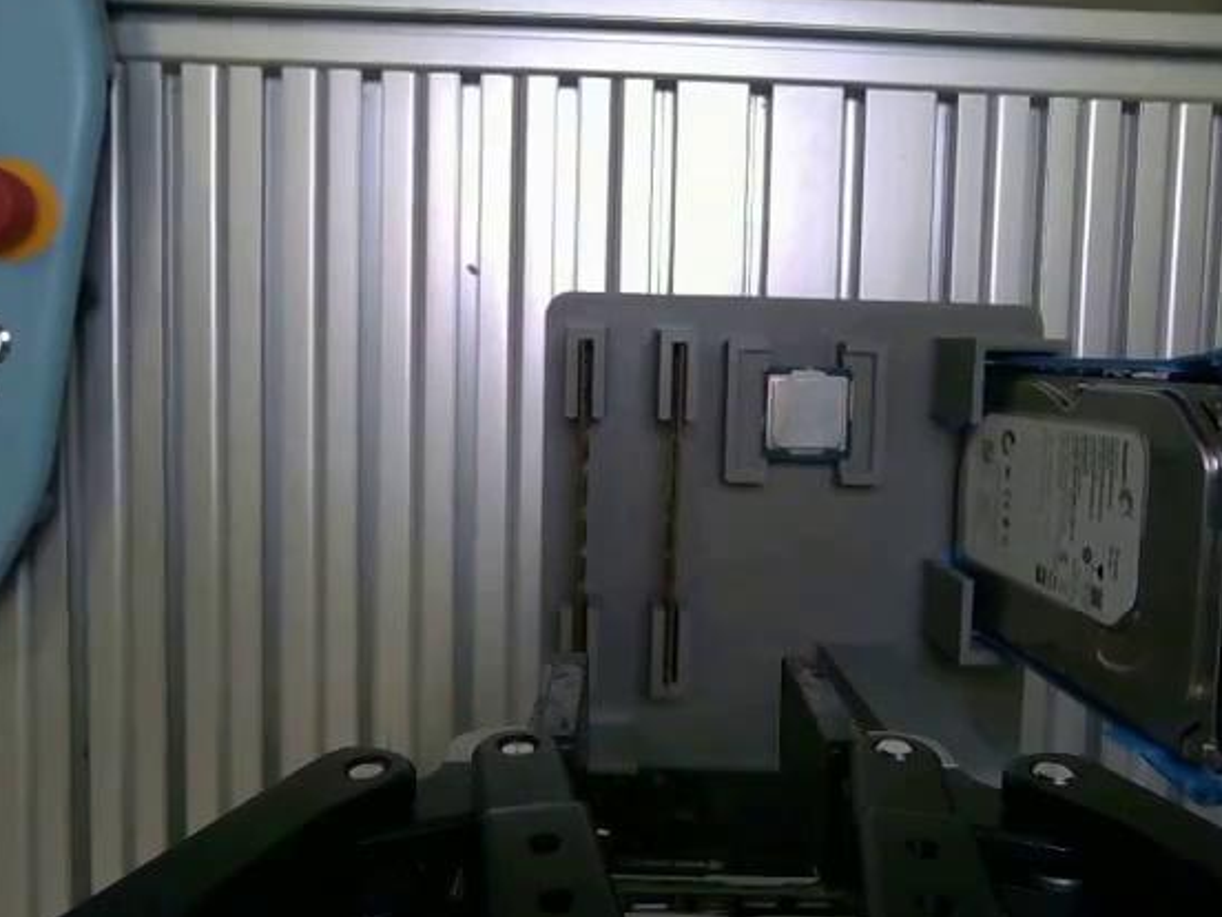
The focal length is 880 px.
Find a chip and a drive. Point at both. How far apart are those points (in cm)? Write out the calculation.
Chip: pixel (806, 410), depth: about 35.0 cm
Drive: pixel (1099, 532), depth: about 26.5 cm
Difference in the image plane: about 8.1 cm
Depth difference = 35.0 - 26.5 = 8.5 cm
Straight-line distance = sqrt(difference in the image plane^2 + depth difference^2) = sqrt(8.1^2 + 8.5^2) = 11.7 cm
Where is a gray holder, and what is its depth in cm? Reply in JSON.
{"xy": [802, 554], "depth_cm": 36.4}
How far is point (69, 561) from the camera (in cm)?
36.1
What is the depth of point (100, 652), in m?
0.363
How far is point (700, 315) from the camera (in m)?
0.357
